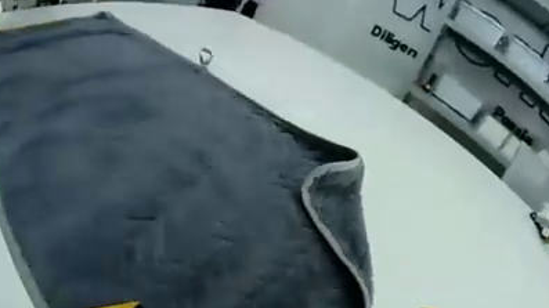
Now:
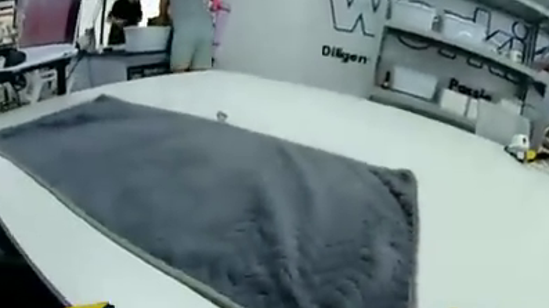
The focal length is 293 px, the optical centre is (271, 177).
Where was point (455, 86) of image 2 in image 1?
[500, 116]
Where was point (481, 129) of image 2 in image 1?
[512, 173]
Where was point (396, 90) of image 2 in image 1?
[436, 96]
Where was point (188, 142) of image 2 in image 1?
[66, 94]
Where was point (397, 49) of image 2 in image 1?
[452, 54]
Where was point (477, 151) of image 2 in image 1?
[498, 208]
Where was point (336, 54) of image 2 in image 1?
[386, 38]
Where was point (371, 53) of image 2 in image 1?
[423, 48]
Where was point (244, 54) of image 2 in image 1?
[290, 9]
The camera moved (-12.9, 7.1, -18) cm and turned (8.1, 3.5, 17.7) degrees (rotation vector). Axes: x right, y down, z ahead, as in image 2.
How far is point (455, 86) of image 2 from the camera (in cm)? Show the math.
Match in image 1: (500, 116)
Lens distortion: too large to triangulate
Depth: about 227.9 cm
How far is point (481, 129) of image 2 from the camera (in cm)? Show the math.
Match in image 1: (512, 173)
Lens distortion: too large to triangulate
Depth: about 130.4 cm
